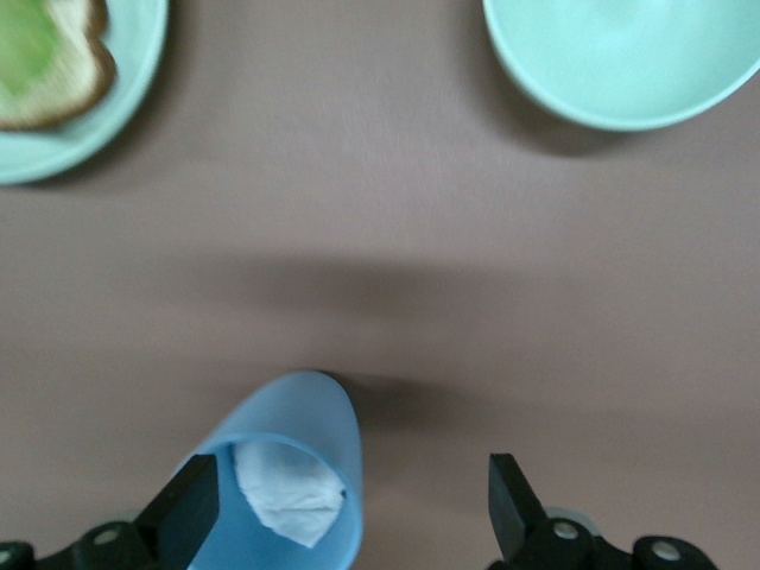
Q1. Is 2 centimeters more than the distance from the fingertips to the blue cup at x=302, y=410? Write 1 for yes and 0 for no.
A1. 0

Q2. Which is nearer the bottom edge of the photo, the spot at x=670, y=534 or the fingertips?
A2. the spot at x=670, y=534

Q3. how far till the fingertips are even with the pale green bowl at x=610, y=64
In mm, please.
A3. 87 millimeters

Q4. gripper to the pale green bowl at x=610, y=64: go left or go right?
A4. right

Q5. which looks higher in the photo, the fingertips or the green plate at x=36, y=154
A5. the green plate at x=36, y=154

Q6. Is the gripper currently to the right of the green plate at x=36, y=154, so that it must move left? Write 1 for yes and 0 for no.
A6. 1

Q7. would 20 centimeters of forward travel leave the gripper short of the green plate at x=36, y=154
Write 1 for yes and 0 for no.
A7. 0

